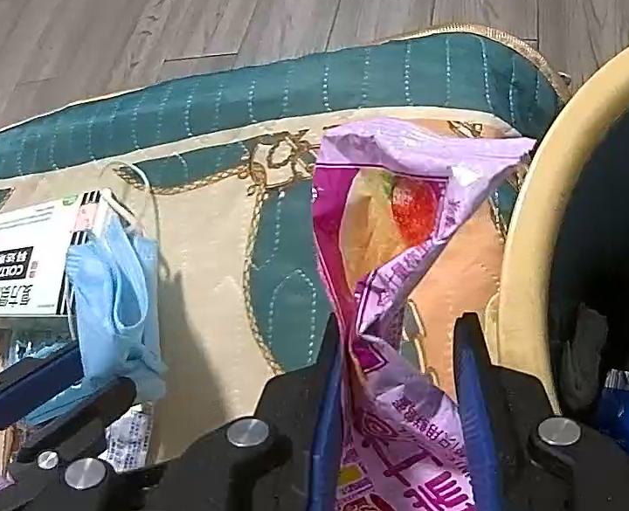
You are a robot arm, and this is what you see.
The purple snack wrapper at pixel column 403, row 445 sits 10.7 centimetres from the camera.
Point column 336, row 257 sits 10.9 centimetres from the camera.
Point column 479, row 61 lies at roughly 23.6 centimetres from the camera.
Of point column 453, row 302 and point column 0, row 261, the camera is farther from point column 0, row 261.
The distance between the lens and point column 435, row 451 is 10.6 centimetres.
